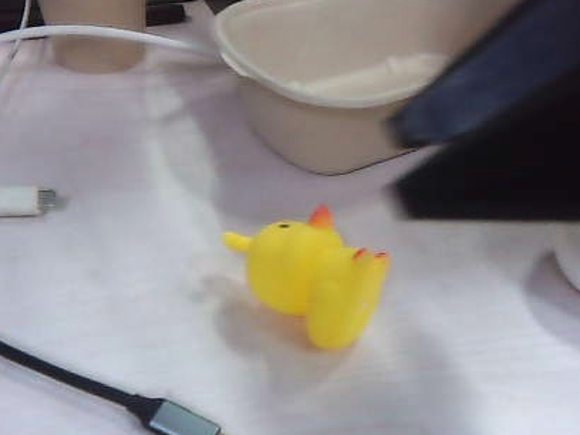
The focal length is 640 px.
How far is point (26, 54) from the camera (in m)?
0.376
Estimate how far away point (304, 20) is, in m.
0.347
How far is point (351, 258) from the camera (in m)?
0.216
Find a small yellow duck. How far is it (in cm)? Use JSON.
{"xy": [306, 273], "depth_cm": 21.7}
